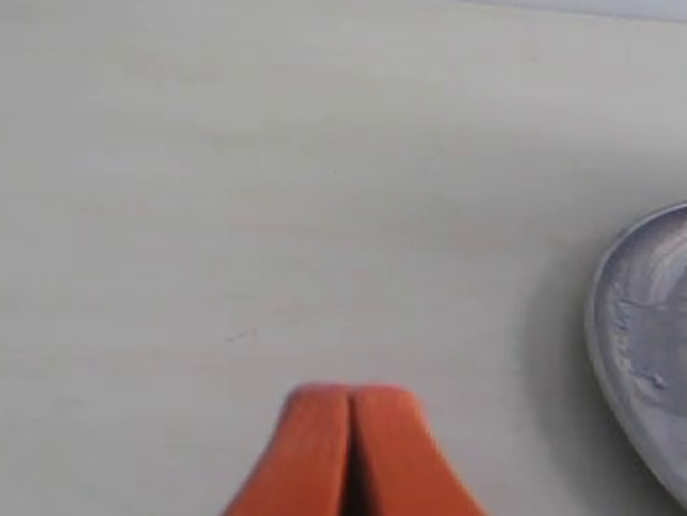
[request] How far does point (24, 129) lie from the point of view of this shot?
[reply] About 47 cm from the camera.
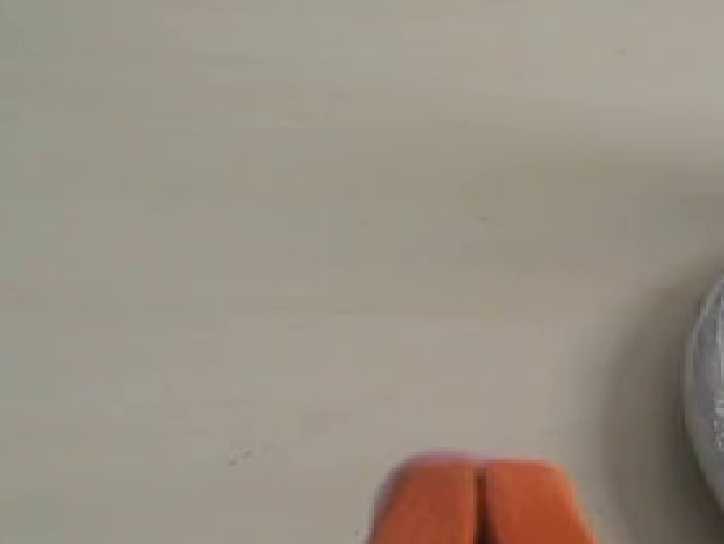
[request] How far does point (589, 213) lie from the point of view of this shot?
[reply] About 48 cm from the camera.
